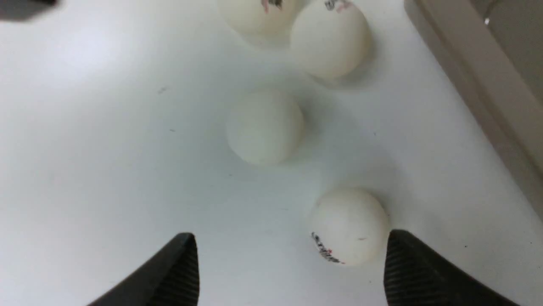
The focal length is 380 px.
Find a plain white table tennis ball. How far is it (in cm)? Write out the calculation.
Pixel: (349, 225)
Edges: (328, 192), (368, 259)
Apparent size = √((368 - 328)² + (259 - 192)²) = 78 px
Real size ≈ 4.2 cm
Distance from the camera = focal length × real size / apparent size = 380 × 4.2 / 78 = 20.5 cm
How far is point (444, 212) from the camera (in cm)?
24.0
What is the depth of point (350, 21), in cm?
20.5
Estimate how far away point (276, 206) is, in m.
0.241
